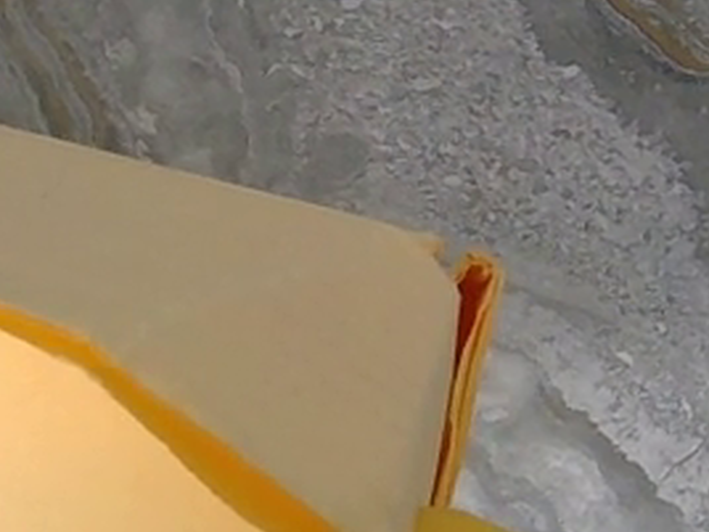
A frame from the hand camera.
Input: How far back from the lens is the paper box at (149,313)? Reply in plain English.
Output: In this image, the depth of the paper box at (149,313) is roughly 90 millimeters.
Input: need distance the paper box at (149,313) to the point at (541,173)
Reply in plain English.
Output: The distance from the paper box at (149,313) to the point at (541,173) is 131 millimeters.
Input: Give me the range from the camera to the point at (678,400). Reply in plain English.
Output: The point at (678,400) has a depth from the camera of 203 millimeters.
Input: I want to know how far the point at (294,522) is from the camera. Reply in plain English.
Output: As far as I can tell, the point at (294,522) is 81 millimeters from the camera.
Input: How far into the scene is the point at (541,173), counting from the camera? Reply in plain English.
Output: The estimated depth of the point at (541,173) from the camera is 207 millimeters.
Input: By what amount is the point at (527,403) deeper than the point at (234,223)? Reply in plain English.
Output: In this image, the point at (527,403) is behind the point at (234,223) by roughly 103 millimeters.
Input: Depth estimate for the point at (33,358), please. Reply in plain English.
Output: The depth of the point at (33,358) is 89 millimeters.
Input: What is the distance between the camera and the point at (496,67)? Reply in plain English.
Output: Measured from the camera, the point at (496,67) is 208 millimeters away.
